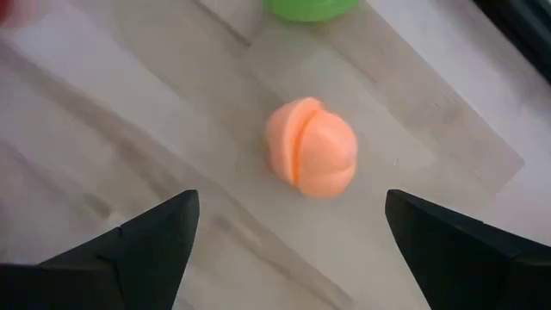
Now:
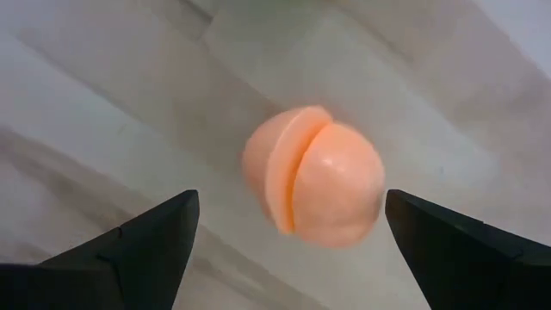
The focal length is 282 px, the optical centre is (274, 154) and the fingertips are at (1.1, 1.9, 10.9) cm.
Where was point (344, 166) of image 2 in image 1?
[331, 135]
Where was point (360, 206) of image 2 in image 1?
[341, 162]
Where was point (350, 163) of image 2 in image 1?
[335, 133]
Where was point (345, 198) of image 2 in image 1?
[332, 155]
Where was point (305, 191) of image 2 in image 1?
[306, 149]
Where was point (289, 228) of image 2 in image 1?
[294, 176]
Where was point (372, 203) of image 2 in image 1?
[350, 158]
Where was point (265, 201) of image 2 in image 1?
[279, 156]
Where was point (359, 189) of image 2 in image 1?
[340, 150]
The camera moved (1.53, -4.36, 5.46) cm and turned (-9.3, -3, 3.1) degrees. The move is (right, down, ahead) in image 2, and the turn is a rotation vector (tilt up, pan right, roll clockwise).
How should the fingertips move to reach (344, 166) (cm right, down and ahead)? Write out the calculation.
In image 1: (331, 135)
Lens distortion: small
Corrected for the turn = (331, 135) rotated by (9.3, 3, -3.1) degrees = (346, 84)
Shift in y = 84 - 166 = -82 px
Pixels from centre = 84 - 154 = -70 px
Depth = (focal length * move down - pixels from centre * move ahead) / shift = (282 * (-4.36) - (-70) * 5.46) / (-82) = (-1229.52 - (-382.2)) / (-82) = -847.32 / (-82) = 10.3 cm
Right of the camera = (x - centre x) * depth / focal length = (344 - 274) * 10.3 / 282 = 2.6 cm
Down from the camera = (y - centre y) * depth / focal length = (166 - 154) * 10.3 / 282 = 0.4 cm
Offset = (right, down, depth) - fingertips = (2.6, 0.4, 10.3) - (1.1, 1.9, 10.9) = (1.5, -1.5, -0.6) cm
Would the fingertips close on that exact spot? maybe
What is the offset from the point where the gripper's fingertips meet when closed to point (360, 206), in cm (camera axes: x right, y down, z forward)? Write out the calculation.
In image 1: (341, 162)
Lens distortion: small
Corrected for the turn = (341, 162) rotated by (9.3, 3, -3.1) degrees = (357, 112)
Shift in y = 112 - 206 = -94 px
Pixels from centre = 112 - 154 = -42 px
Depth = (focal length * move down - pixels from centre * move ahead) / shift = (282 * (-4.36) - (-42) * 5.46) / (-94) = (-1229.52 - (-229.32)) / (-94) = -1000.2 / (-94) = 10.6 cm
Right of the camera = (x - centre x) * depth / focal length = (360 - 274) * 10.6 / 282 = 3.2 cm
Down from the camera = (y - centre y) * depth / focal length = (206 - 154) * 10.6 / 282 = 2.0 cm
Offset = (right, down, depth) - fingertips = (3.2, 2.0, 10.6) - (1.1, 1.9, 10.9) = (2.1, 0.1, -0.3) cm
Would the fingertips close on that exact spot? maybe
